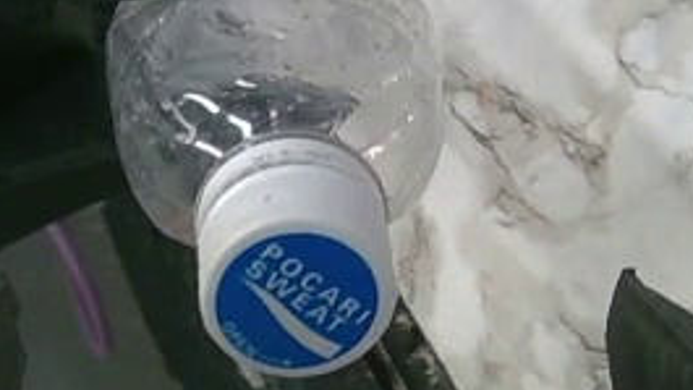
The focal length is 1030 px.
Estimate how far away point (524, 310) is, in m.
0.428
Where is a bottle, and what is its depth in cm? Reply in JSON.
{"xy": [278, 98], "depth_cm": 18.1}
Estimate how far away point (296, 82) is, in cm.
18.4
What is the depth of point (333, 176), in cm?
15.7
